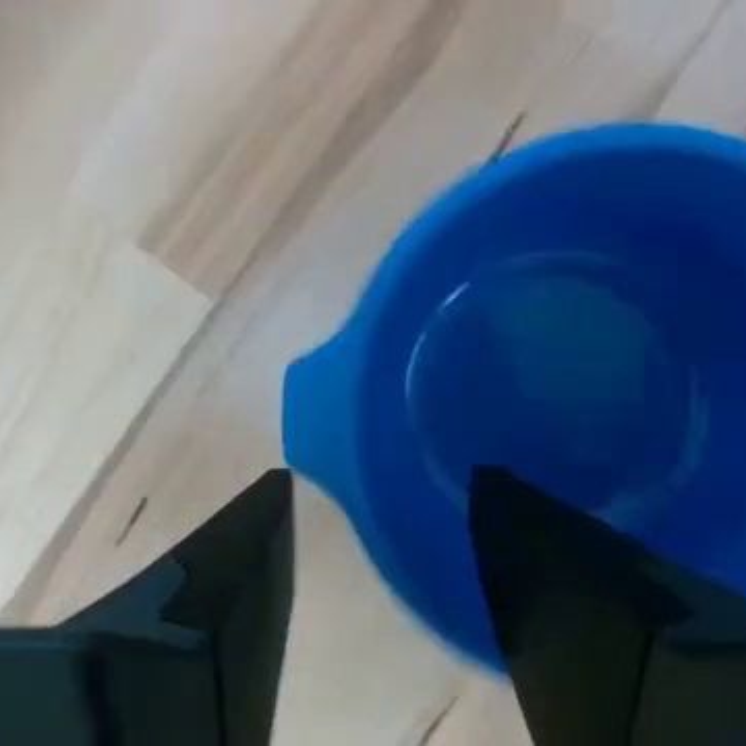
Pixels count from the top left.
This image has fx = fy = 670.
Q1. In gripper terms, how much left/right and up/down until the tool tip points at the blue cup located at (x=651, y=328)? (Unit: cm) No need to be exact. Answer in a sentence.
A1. The end effector points straight at the blue cup located at (x=651, y=328) after shifting 6cm right and 2cm up.

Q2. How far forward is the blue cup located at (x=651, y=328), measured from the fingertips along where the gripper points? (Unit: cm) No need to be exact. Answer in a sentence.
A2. Only counting the approach direction, the blue cup located at (x=651, y=328) is forward of the fingertip plane by 3cm.

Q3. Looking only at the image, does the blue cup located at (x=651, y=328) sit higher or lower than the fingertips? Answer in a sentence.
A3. In the image, the blue cup located at (x=651, y=328) appears higher than the fingertips.

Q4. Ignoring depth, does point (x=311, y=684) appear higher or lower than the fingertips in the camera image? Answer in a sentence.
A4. Point (x=311, y=684) is lower in the camera image.

